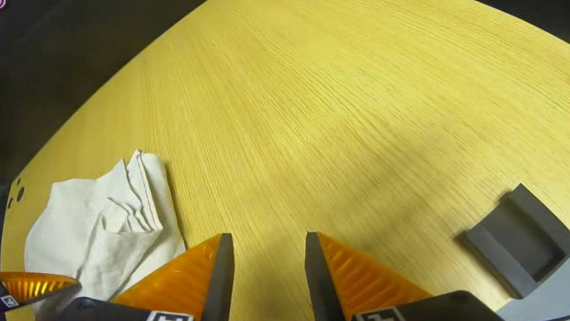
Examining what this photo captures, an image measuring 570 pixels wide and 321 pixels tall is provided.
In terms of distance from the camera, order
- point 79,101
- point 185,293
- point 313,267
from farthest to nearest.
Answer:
point 79,101 > point 313,267 > point 185,293

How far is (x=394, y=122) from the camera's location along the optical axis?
0.241 meters

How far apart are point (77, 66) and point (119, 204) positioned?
1.572ft

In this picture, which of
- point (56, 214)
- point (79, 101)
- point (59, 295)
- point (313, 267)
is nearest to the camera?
point (313, 267)

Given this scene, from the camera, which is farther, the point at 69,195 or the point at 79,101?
the point at 79,101

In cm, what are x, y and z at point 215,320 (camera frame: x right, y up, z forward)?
(-2.2, -6.3, 8.5)

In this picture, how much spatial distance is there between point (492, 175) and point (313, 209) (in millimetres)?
146

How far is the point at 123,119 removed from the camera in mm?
459

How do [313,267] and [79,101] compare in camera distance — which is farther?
[79,101]

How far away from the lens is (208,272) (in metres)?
0.119

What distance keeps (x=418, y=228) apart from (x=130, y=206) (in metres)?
0.273

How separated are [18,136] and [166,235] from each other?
0.663m

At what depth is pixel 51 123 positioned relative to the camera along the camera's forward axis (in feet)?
1.941

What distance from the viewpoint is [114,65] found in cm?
58.2

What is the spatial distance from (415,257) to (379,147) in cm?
10.6

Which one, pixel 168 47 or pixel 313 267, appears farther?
pixel 168 47

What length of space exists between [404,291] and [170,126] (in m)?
0.368

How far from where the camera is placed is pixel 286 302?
0.209 m

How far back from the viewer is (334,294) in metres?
0.100

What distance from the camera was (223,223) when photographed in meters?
0.271

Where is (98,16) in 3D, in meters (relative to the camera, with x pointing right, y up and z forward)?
(-0.393, 0.329, 0.457)

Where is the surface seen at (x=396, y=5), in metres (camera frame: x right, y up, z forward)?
(0.146, 0.211, 0.302)

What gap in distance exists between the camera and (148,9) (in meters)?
0.516
